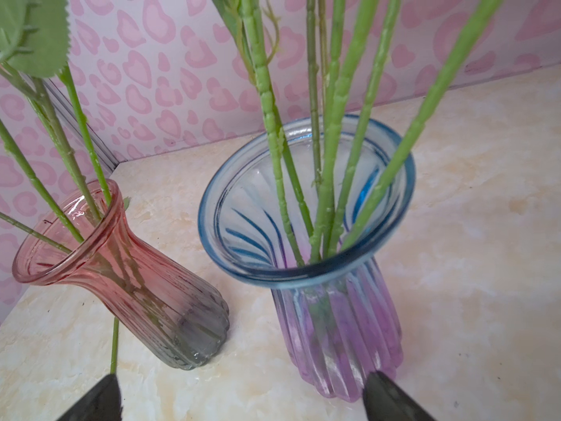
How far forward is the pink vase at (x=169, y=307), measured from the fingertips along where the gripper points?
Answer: About 148 mm
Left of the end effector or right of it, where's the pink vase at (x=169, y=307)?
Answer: Left
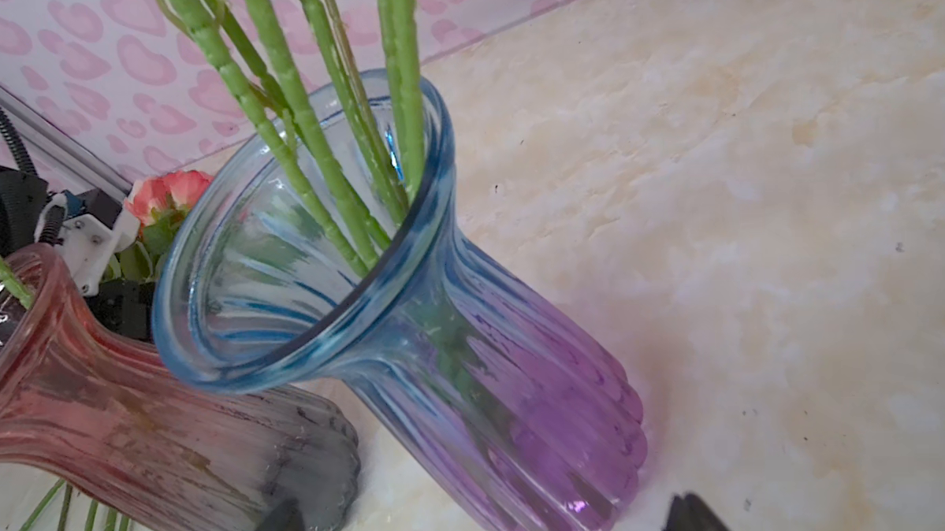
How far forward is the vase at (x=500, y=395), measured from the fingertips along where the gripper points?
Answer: About 80 mm
